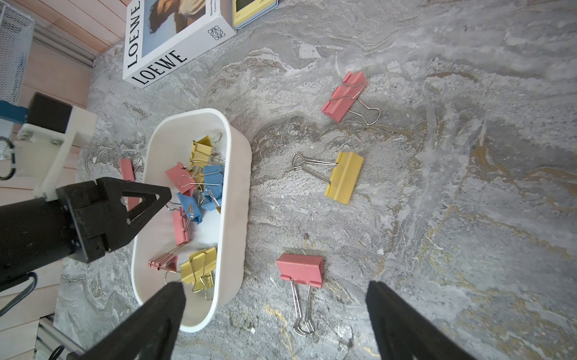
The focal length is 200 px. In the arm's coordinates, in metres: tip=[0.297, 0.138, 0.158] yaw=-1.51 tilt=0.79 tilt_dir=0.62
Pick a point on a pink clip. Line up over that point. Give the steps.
Pink clip: pixel (301, 268)
Going straight down, the gripper lands at: (341, 250)
Error right in the picture ≈ -0.041 m
Error up in the picture ≈ -0.020 m
Picture right, in the arm's axes = (cos(yaw), sin(yaw)) = (cos(-1.51), sin(-1.51)) = (0.061, -0.998)
Picture up, in the arm's axes = (-sin(yaw), cos(yaw)) = (0.998, 0.061)
Move = error right × picture right + error up × picture up = -0.041 × (0.061, -0.998) + (-0.020) × (0.998, 0.061) = (-0.022, 0.040) m
Goal = tip + move = (0.297, 0.138) + (-0.022, 0.040) = (0.275, 0.178) m
Distance to move = √((-0.022)² + 0.040²) = 0.046 m
Lined up before the move (within 0.02 m)? 0.046 ≥ 0.02, so no
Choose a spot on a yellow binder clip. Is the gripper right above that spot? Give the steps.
Yellow binder clip: pixel (341, 181)
Going straight down, the gripper lands at: (341, 250)
Error right in the picture ≈ 0.008 m
Error up in the picture ≈ 0.068 m
Picture right, in the arm's axes = (cos(yaw), sin(yaw)) = (cos(-1.51), sin(-1.51)) = (0.061, -0.998)
Picture up, in the arm's axes = (-sin(yaw), cos(yaw)) = (0.998, 0.061)
Move = error right × picture right + error up × picture up = 0.008 × (0.061, -0.998) + 0.068 × (0.998, 0.061) = (0.068, -0.004) m
Goal = tip + move = (0.297, 0.138) + (0.068, -0.004) = (0.365, 0.134) m
Distance to move = √(0.068² + (-0.004)²) = 0.068 m
Lined up (within 0.02 m)? 0.068 ≥ 0.02, so no
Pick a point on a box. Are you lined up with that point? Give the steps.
Box: pixel (173, 29)
Going straight down, the gripper lands at: (341, 250)
Error right in the picture ≈ -0.267 m
Error up in the picture ≈ 0.343 m
Picture right, in the arm's axes = (cos(yaw), sin(yaw)) = (cos(-1.51), sin(-1.51)) = (0.061, -0.998)
Picture up, in the arm's axes = (-sin(yaw), cos(yaw)) = (0.998, 0.061)
Move = error right × picture right + error up × picture up = -0.267 × (0.061, -0.998) + 0.343 × (0.998, 0.061) = (0.326, 0.287) m
Goal = tip + move = (0.297, 0.138) + (0.326, 0.287) = (0.623, 0.425) m
Distance to move = √(0.326² + 0.287²) = 0.434 m
Lined up (within 0.02 m)? 0.434 ≥ 0.02, so no
